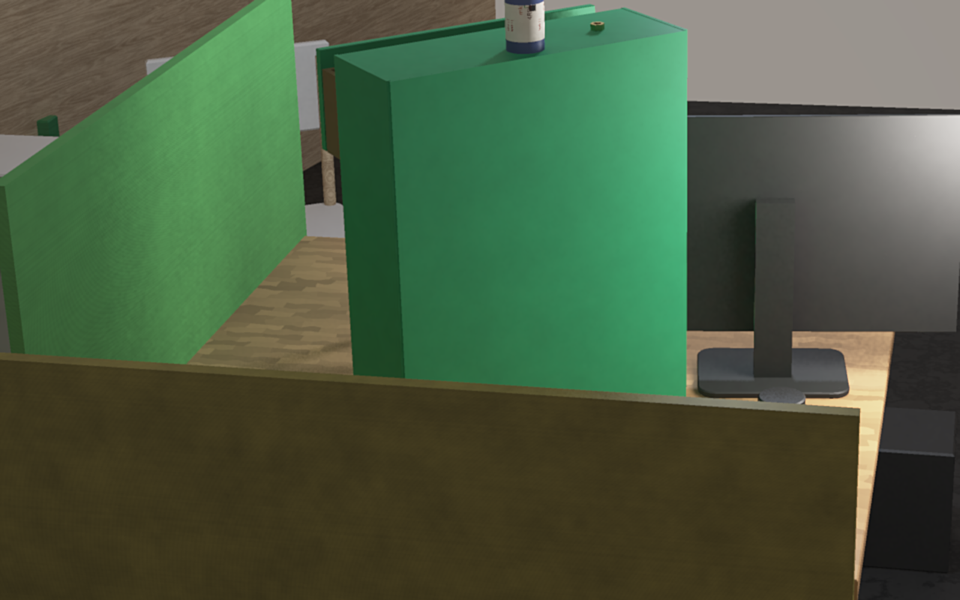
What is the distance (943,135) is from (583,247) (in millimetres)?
592

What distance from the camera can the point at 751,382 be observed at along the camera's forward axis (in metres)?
3.060

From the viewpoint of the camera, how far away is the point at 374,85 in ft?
8.314

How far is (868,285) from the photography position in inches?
119.55

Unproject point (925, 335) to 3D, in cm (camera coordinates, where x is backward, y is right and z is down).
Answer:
(-523.4, 111.7, 8.9)

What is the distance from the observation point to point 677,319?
2821mm

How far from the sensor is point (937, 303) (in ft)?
9.964

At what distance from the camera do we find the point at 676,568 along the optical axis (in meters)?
2.242

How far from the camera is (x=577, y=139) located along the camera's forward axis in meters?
2.654

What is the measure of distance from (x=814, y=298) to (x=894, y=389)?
1.955 m

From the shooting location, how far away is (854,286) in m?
3.039

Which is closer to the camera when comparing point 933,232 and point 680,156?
point 680,156

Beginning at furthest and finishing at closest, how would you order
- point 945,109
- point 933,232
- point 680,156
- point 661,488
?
point 945,109 > point 933,232 > point 680,156 > point 661,488

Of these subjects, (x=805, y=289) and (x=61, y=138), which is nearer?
(x=61, y=138)

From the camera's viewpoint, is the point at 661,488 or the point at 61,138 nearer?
the point at 661,488

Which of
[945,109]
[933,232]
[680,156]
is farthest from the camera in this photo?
[945,109]

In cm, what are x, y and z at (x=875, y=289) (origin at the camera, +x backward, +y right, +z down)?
(-303.8, 57.5, -1.5)

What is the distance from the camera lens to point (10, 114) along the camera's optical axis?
5.336 meters

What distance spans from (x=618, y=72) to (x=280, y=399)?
67.2cm

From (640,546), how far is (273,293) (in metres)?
1.384

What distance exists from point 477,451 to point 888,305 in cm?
101.0

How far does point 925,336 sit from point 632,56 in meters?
2.763

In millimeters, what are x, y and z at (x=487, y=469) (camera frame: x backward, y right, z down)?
(-2252, 8, 183)
